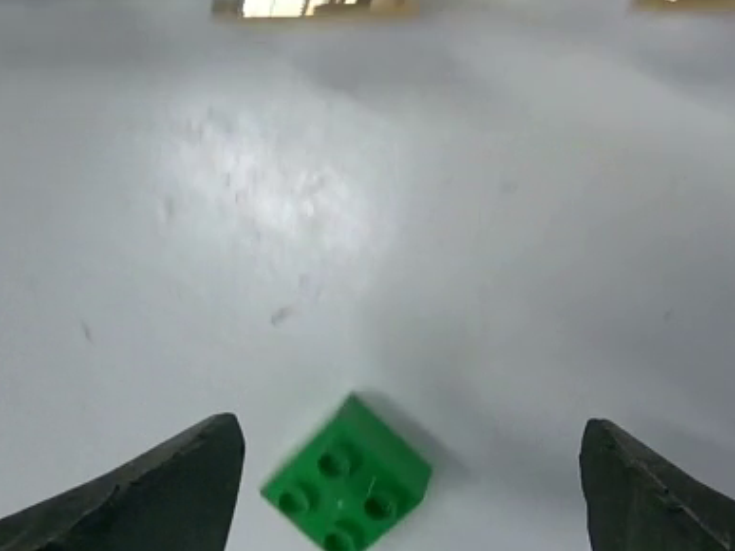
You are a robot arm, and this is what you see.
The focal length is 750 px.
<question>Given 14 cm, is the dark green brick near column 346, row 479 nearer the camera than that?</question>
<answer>no</answer>
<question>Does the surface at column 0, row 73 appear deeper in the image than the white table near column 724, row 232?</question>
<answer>yes</answer>
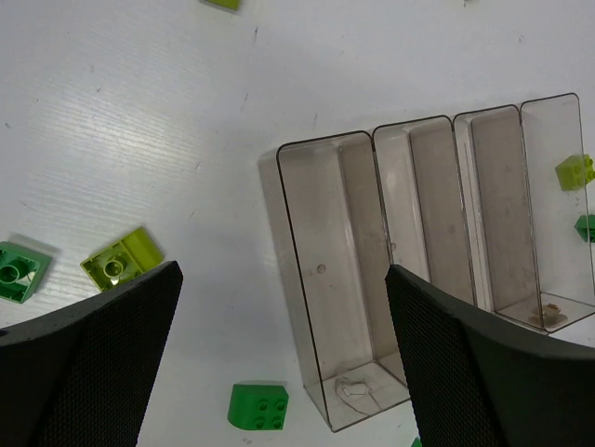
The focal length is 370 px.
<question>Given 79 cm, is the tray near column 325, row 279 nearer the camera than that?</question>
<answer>yes</answer>
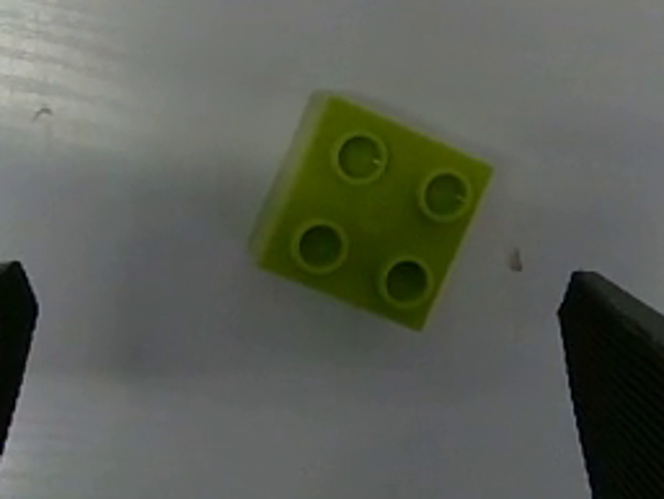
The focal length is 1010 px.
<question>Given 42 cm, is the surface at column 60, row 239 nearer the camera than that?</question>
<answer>yes</answer>
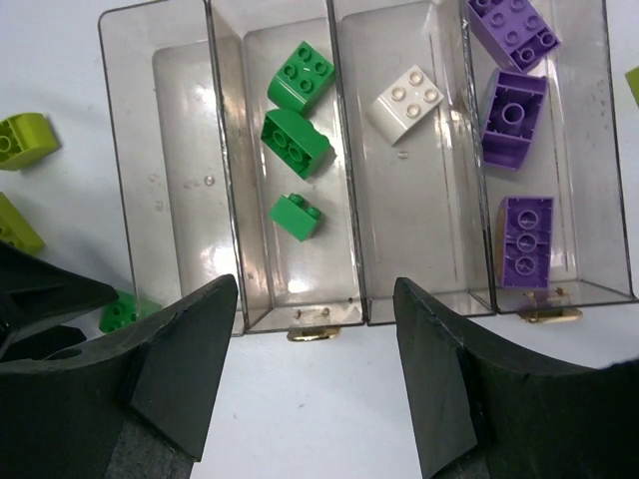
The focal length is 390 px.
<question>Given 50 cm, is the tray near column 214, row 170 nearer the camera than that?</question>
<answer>yes</answer>
